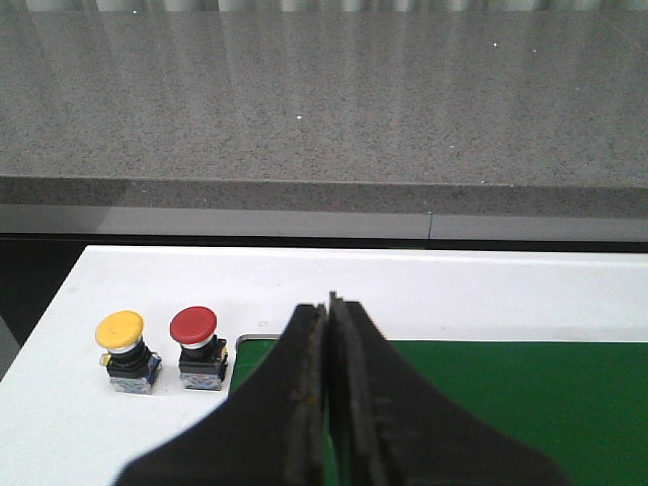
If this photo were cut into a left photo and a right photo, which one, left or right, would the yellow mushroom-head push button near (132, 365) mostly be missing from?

right

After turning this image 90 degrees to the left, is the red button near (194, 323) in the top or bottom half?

bottom

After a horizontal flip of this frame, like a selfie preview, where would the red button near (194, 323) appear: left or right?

right

